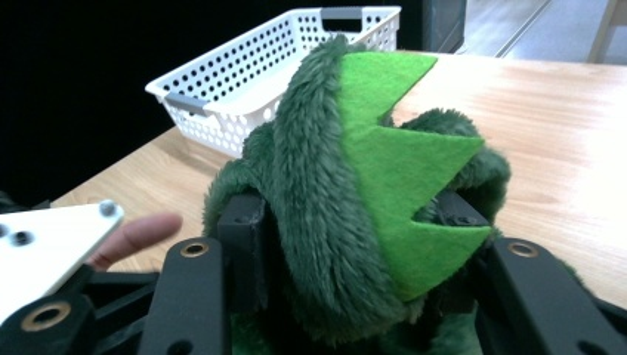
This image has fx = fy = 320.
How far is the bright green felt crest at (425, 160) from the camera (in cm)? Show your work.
Physical size ~ 2.8 cm
Edge pixels: (360, 184), (482, 140)
Apparent size = sqrt((482 - 360)**2 + (184 - 140)**2) = 130 px
Distance = focal length * physical size / apparent size = 320 * 2.8 / 130 = 6.9 cm
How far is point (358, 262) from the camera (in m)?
0.069
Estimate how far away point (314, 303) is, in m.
0.074
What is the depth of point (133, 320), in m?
0.065
